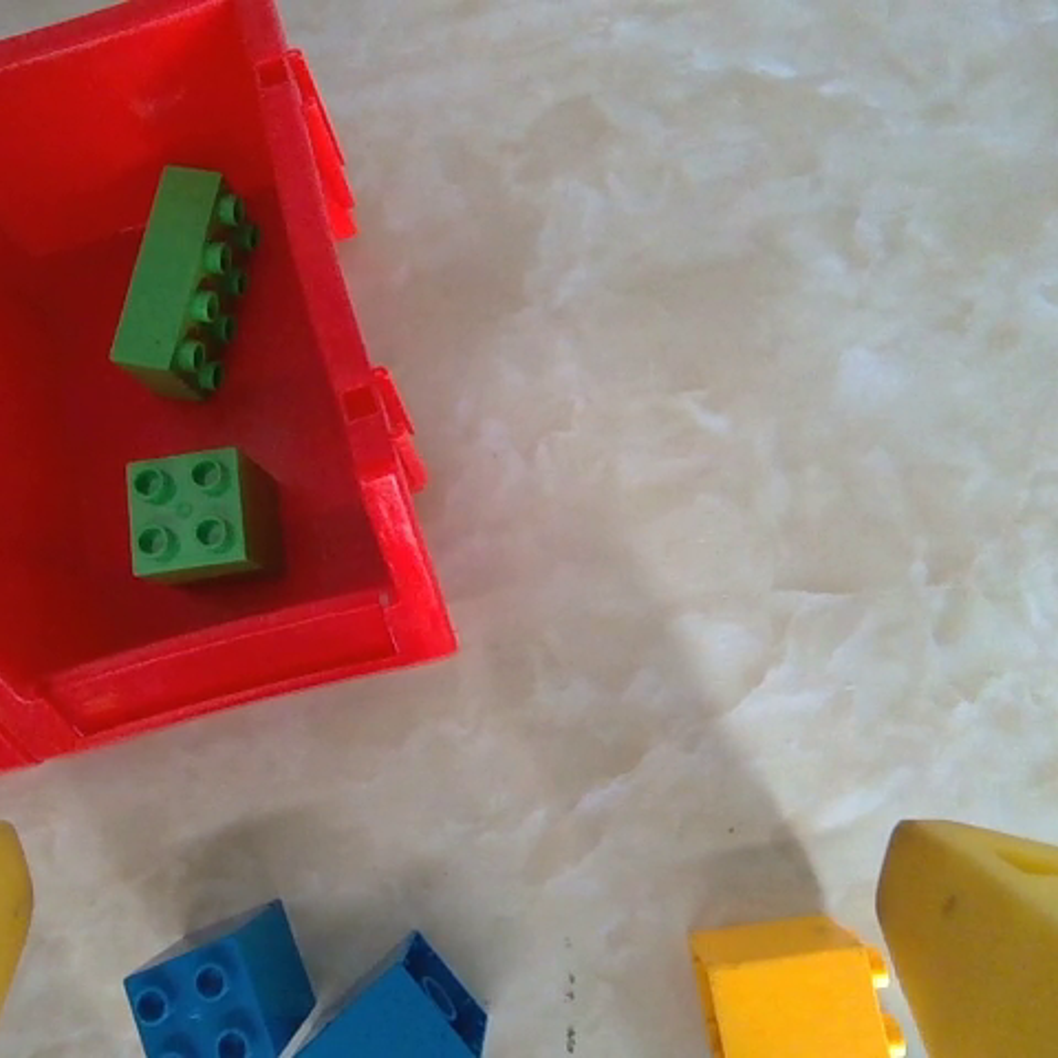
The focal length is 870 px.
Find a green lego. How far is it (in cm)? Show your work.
Position in the image: (201, 505)
Endpoints: (194, 452), (211, 576)
Span in the image = sqrt((211 - 194)^2 + (576 - 452)^2) = 125 px
Physical span: about 3.4 cm
Depth = focal length * physical span / span in the image = 870 * 3.4 / 125 = 23.7 cm
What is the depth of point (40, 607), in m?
0.243
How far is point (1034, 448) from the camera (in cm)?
25.4
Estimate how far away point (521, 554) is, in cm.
26.4
